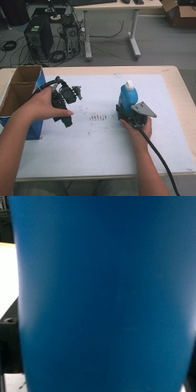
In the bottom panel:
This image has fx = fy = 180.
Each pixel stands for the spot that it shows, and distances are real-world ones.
[request] how far point x=18, y=376 from point x=23, y=383
[reply] Straight line: 0.6 centimetres.
[request] Where along the depth axis is point x=15, y=270, counting from the camera?
[reply] Depth: 28.0 centimetres.
[request] quick q: point x=23, y=383 farther from cam than point x=7, y=297?
[reply] No.
[request] camera distance: point x=11, y=274 less than point x=18, y=376?
[reply] No.
